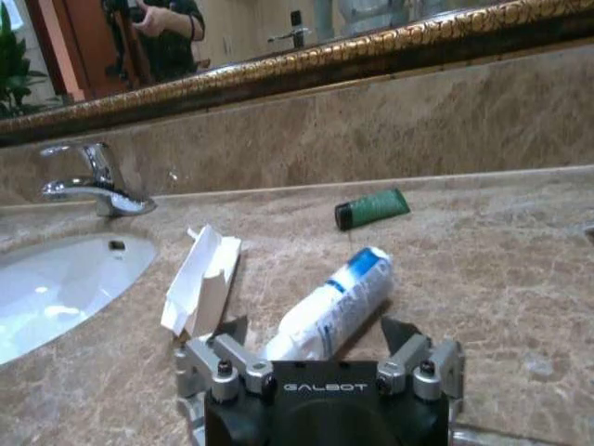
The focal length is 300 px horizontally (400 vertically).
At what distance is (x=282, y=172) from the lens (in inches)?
22.51

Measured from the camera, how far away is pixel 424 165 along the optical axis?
1.608 feet

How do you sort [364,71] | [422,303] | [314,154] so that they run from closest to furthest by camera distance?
1. [422,303]
2. [364,71]
3. [314,154]

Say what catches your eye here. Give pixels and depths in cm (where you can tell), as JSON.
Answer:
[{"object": "tube", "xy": [329, 306], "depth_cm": 22.5}, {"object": "dark green block", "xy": [371, 208], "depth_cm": 40.0}, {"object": "flat white packet", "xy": [200, 282]}]

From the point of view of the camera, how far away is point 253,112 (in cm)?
55.9

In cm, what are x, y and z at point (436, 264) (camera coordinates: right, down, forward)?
(14.0, 2.7, 30.9)

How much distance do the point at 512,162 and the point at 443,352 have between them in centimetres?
41.5

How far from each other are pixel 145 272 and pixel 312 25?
1.190 m

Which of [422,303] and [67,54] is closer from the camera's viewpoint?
[422,303]

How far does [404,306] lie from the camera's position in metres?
0.270

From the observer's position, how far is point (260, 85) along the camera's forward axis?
0.538 metres

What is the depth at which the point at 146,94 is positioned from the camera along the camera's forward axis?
1.982ft

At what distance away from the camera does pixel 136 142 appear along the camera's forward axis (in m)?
0.660

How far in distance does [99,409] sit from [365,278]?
224 mm

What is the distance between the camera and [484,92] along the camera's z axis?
0.438 meters

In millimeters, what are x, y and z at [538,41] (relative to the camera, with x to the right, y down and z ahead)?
(322, -188, 403)

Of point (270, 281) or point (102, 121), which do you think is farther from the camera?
point (102, 121)

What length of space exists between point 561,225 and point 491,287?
0.431 feet
